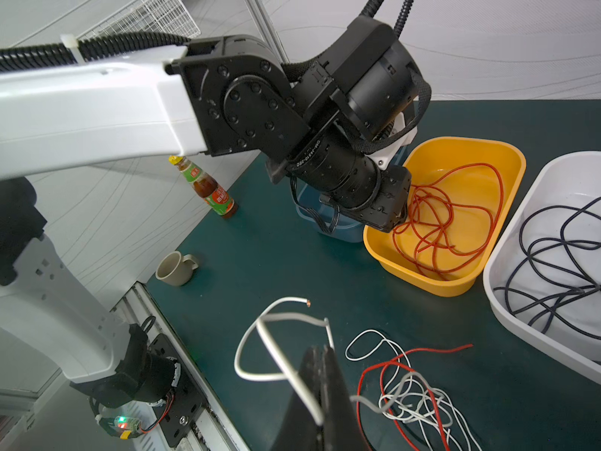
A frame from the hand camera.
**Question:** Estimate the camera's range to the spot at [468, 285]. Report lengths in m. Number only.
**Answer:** 0.319

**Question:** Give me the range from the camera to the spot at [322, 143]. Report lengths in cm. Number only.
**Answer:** 21.1

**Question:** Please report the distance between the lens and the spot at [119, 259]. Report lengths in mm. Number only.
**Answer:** 650

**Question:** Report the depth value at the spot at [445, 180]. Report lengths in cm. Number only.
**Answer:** 45.3

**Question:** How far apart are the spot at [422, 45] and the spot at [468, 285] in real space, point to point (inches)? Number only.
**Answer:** 19.8

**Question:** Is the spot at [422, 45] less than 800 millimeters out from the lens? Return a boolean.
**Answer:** True

